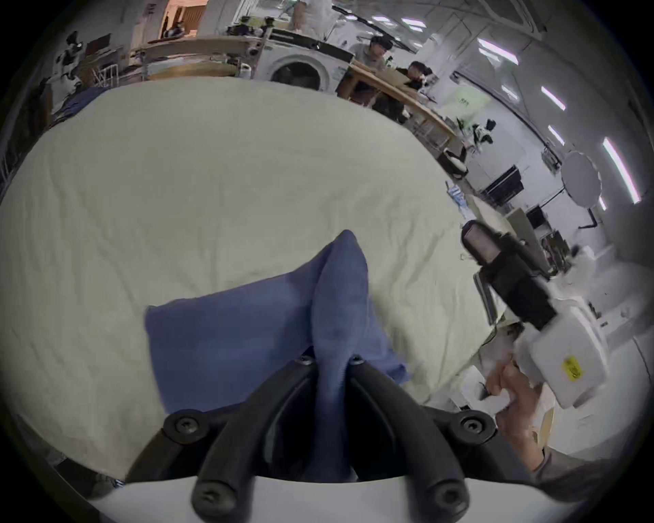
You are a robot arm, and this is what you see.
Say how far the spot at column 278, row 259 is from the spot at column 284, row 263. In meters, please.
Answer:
~0.008 m
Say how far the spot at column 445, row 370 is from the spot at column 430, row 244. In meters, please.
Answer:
~0.268 m
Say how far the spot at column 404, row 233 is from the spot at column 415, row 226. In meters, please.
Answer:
~0.058 m
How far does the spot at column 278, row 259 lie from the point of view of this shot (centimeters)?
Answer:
~22.9 cm
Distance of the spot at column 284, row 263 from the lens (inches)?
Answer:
~9.1 in
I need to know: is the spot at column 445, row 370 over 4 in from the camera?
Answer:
yes
